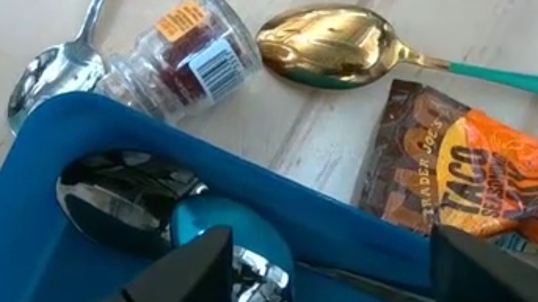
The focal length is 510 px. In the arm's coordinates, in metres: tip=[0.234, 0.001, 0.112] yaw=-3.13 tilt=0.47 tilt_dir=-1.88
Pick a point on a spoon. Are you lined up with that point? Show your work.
Spoon: pixel (152, 202)
Where the gripper would land: (277, 226)
Error right in the picture ≈ -0.049 m
Error up in the picture ≈ 0.011 m
Picture right, in the arm's axes = (cos(yaw), sin(yaw)) = (cos(-3.13), sin(-3.13)) = (-1.000, -0.012)
Picture up, in the arm's axes = (-sin(yaw), cos(yaw)) = (0.012, -1.000)
Move = error right × picture right + error up × picture up = -0.049 × (-1.000, -0.012) + 0.011 × (0.012, -1.000) = (0.049, -0.010) m
New position = tip + move = (0.234, 0.001) + (0.049, -0.010) = (0.283, -0.009) m
Distance to move = √(0.049² + (-0.010)²) = 0.050 m
Lined up (within 0.02 m)? 0.050 ≥ 0.02, so no
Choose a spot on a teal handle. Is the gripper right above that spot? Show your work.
Teal handle: pixel (537, 83)
Where the gripper would land: (277, 226)
Error right in the picture ≈ 0.132 m
Error up in the picture ≈ 0.068 m
Picture right, in the arm's axes = (cos(yaw), sin(yaw)) = (cos(-3.13), sin(-3.13)) = (-1.000, -0.012)
Picture up, in the arm's axes = (-sin(yaw), cos(yaw)) = (0.012, -1.000)
Move = error right × picture right + error up × picture up = 0.132 × (-1.000, -0.012) + 0.068 × (0.012, -1.000) = (-0.131, -0.070) m
New position = tip + move = (0.234, 0.001) + (-0.131, -0.070) = (0.103, -0.069) m
Distance to move = √((-0.131)² + (-0.070)²) = 0.149 m
Lined up (within 0.02 m)? 0.149 ≥ 0.02, so no
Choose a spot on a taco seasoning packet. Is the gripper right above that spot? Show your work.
Taco seasoning packet: pixel (498, 185)
Where the gripper would land: (277, 226)
Error right in the picture ≈ 0.101 m
Error up in the picture ≈ 0.018 m
Picture right, in the arm's axes = (cos(yaw), sin(yaw)) = (cos(-3.13), sin(-3.13)) = (-1.000, -0.012)
Picture up, in the arm's axes = (-sin(yaw), cos(yaw)) = (0.012, -1.000)
Move = error right × picture right + error up × picture up = 0.101 × (-1.000, -0.012) + 0.018 × (0.012, -1.000) = (-0.101, -0.019) m
New position = tip + move = (0.234, 0.001) + (-0.101, -0.019) = (0.133, -0.018) m
Distance to move = √((-0.101)² + (-0.019)²) = 0.103 m
Lined up (within 0.02 m)? 0.103 ≥ 0.02, so no
